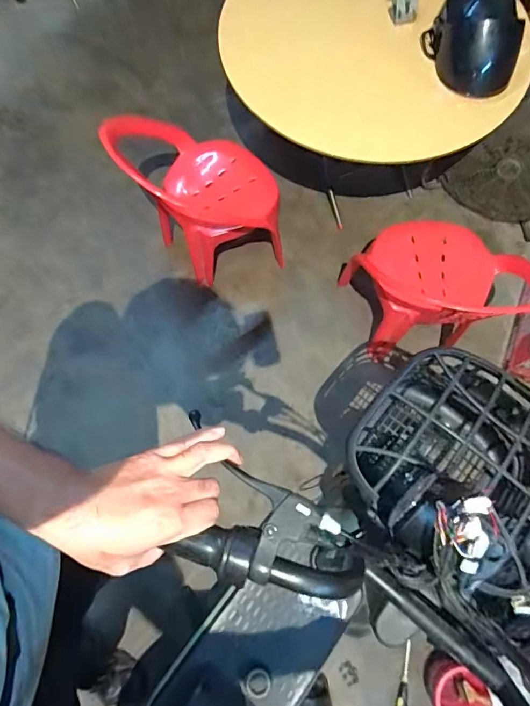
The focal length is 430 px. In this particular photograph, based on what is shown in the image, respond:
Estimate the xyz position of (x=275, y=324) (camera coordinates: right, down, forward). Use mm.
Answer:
(37, -102, 1523)

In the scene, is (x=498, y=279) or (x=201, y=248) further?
(x=498, y=279)

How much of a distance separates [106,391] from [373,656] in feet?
3.704

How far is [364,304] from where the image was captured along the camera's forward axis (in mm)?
1489

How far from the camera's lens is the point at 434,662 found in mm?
1189

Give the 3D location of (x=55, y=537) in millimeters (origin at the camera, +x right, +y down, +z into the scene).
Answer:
(-160, 141, 328)

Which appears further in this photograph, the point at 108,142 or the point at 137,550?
the point at 108,142

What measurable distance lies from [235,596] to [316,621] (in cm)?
19.9

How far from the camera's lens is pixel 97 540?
0.332 m

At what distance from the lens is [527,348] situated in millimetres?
1334

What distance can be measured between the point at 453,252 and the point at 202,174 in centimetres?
80.9

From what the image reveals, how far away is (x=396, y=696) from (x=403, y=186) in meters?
1.658

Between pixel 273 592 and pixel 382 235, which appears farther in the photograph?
pixel 382 235

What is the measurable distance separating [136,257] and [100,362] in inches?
16.19

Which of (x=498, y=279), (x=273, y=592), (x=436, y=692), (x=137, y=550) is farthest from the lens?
(x=498, y=279)

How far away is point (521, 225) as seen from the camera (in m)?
1.639

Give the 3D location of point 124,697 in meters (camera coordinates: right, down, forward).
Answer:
(-0.382, 0.935, 1.169)

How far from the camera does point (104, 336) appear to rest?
1.501 metres

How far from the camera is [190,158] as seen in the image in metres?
1.339

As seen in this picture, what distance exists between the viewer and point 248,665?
961mm

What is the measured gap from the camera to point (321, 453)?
4.496 feet

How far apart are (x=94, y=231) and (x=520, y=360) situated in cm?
153.1

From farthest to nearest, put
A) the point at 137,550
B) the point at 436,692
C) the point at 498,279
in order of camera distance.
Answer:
the point at 498,279, the point at 436,692, the point at 137,550
